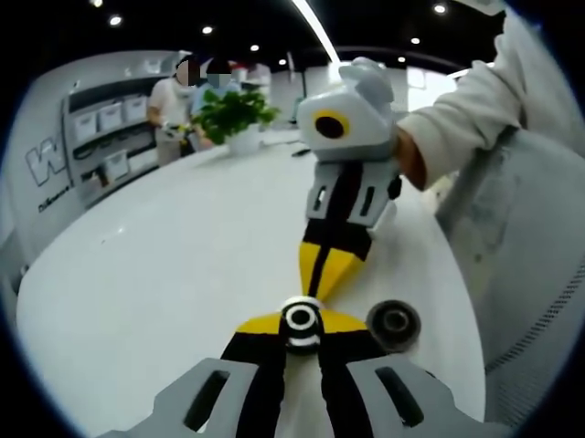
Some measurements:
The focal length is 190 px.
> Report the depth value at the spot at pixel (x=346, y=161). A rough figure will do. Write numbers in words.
One hundred sixty-nine millimetres.
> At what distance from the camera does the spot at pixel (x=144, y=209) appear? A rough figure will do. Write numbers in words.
Three hundred seventy-five millimetres.
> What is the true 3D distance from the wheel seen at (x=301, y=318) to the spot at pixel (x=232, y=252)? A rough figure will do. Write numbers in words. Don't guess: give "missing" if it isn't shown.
One hundred twenty-five millimetres.
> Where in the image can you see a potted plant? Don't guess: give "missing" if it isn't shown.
(x=233, y=113)
